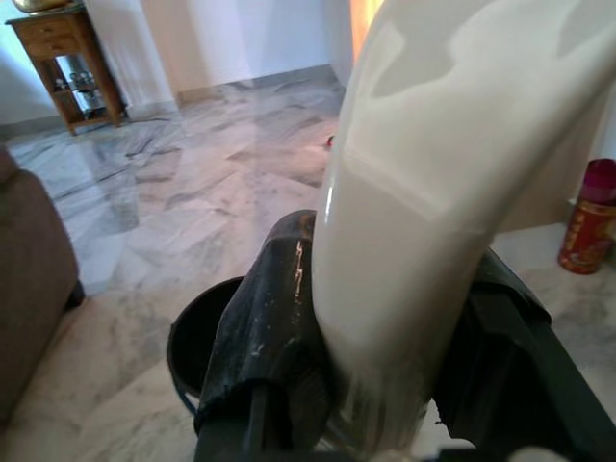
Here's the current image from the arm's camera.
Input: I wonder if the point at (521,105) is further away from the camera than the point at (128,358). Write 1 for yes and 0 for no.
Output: 0
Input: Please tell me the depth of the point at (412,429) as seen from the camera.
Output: 75 mm
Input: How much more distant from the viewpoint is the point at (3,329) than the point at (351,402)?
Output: 777 mm
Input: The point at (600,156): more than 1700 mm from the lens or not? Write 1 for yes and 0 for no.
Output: 0
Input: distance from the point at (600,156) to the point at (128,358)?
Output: 1352 mm
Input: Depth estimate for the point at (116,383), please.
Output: 969 mm
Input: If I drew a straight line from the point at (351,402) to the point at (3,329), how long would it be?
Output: 1045 mm
